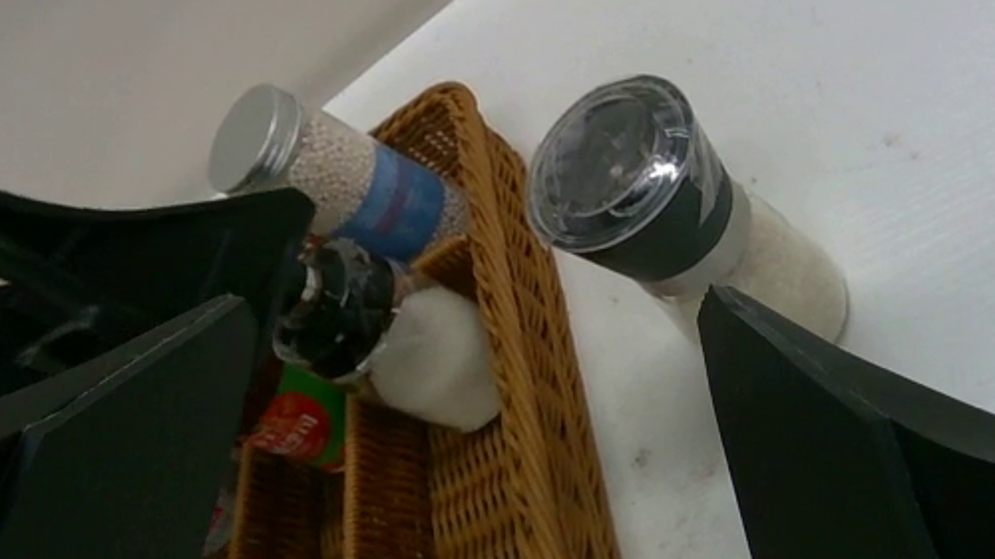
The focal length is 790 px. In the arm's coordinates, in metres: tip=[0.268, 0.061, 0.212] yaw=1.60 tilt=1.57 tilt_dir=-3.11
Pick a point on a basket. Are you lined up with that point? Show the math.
Basket: at (460, 550)
Spot straight below the gripper: (863, 544)
Error right in the picture ≈ -0.176 m
Error up in the picture ≈ 0.030 m
Picture right, in the arm's axes = (cos(yaw), sin(yaw)) = (cos(1.60), sin(1.60)) = (-0.029, 1.000)
Picture up, in the arm's axes = (-sin(yaw), cos(yaw)) = (-1.000, -0.029)
Move = error right × picture right + error up × picture up = -0.176 × (-0.029, 1.000) + 0.030 × (-1.000, -0.029) = (-0.025, -0.177) m
Goal = tip + move = (0.268, 0.061) + (-0.025, -0.177) = (0.243, -0.116) m
Length of the move = √((-0.025)² + (-0.177)²) = 0.179 m
Lined up (within 0.02 m)? 0.179 ≥ 0.02, so no
